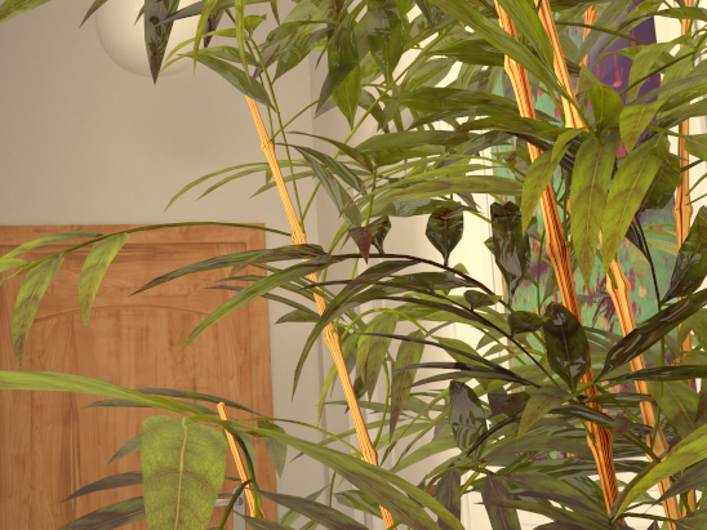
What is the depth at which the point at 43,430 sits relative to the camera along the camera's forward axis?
3.66 m

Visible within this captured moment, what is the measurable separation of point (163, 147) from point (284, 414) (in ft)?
3.26

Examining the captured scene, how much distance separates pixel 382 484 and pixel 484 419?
25cm

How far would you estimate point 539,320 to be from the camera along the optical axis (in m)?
0.50

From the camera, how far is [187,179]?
12.8 feet

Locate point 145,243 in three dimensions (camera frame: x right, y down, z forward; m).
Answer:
(-0.69, -0.07, 3.81)

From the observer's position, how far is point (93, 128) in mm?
3877

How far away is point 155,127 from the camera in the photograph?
12.8ft

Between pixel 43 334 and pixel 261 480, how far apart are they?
2.78 ft

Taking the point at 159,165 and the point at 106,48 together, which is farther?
the point at 159,165

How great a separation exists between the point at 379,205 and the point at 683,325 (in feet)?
1.04

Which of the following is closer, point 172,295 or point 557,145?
point 557,145

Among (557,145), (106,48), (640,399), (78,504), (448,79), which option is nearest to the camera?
(557,145)

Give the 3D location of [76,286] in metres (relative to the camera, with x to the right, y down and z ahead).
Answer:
(-0.90, 0.07, 3.77)

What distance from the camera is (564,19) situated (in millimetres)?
855

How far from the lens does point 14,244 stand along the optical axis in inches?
147

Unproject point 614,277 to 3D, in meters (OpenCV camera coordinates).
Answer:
(0.13, 0.01, 0.57)

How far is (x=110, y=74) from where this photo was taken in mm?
3928

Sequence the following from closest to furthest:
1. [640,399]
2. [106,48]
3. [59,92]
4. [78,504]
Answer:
[640,399] → [106,48] → [78,504] → [59,92]

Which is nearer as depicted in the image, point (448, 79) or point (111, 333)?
point (448, 79)

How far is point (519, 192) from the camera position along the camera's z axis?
607mm

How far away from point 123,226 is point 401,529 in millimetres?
1484

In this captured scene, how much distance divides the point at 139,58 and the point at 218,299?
126cm
